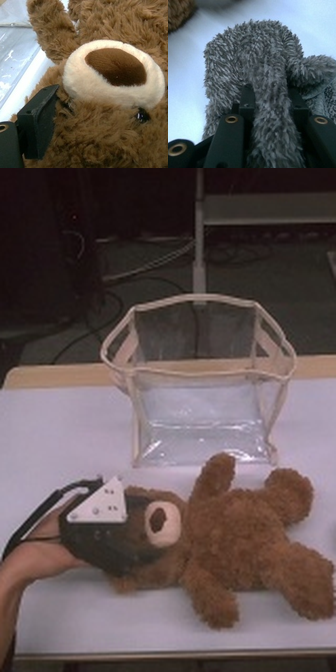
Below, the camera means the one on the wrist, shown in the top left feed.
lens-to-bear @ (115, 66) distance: 0.09 meters
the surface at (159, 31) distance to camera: 0.13 meters
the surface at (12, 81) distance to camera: 0.26 meters
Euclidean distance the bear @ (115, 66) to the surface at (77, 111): 0.03 meters
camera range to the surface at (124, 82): 0.09 meters
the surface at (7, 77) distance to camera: 0.26 meters
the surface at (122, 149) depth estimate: 0.08 meters
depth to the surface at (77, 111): 0.09 meters
